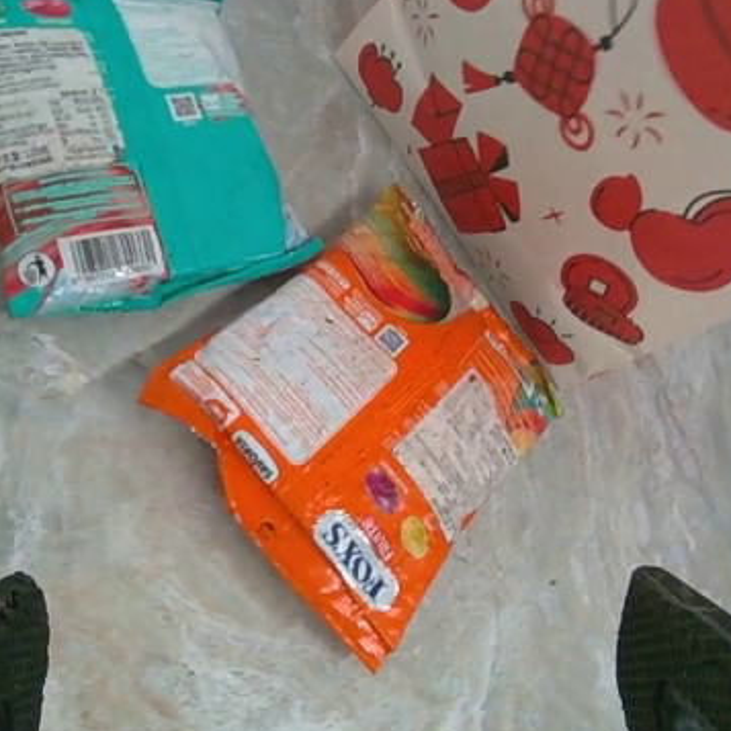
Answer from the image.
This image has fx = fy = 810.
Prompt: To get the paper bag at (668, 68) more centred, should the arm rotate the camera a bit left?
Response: no

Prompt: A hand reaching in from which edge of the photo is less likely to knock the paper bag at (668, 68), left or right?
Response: left

